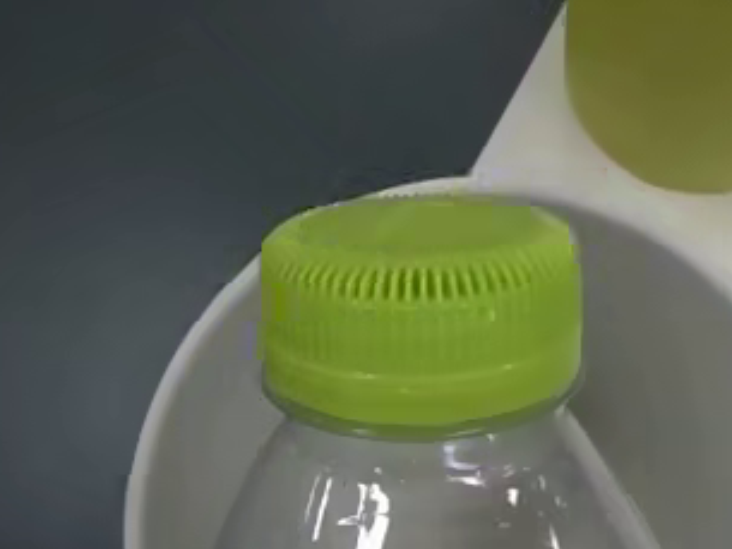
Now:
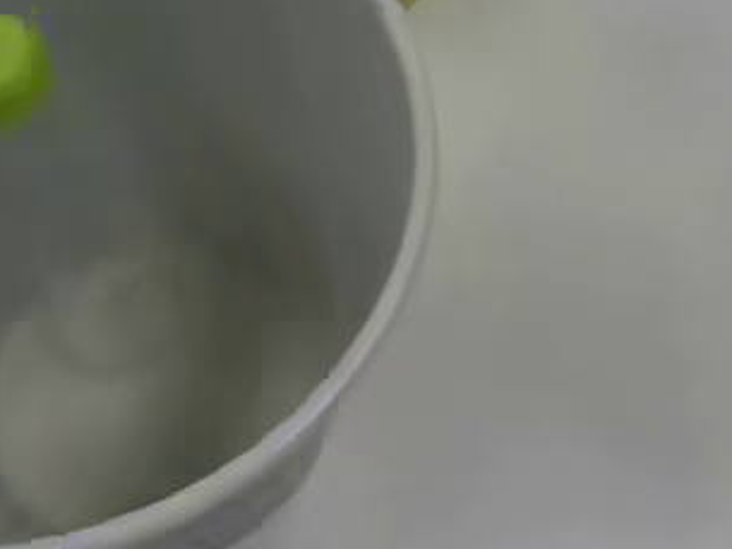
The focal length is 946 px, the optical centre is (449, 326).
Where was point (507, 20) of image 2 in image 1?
out of view
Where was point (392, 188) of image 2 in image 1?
out of view
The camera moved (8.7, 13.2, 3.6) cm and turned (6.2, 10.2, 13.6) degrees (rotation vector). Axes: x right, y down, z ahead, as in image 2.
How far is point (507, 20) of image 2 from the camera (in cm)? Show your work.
Same point in image 1: out of view, so can't triangulate
Estimated depth ~ 53.7 cm
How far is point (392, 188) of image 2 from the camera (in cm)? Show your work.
Same point in image 1: out of view, so can't triangulate
Estimated depth ~ 26.3 cm
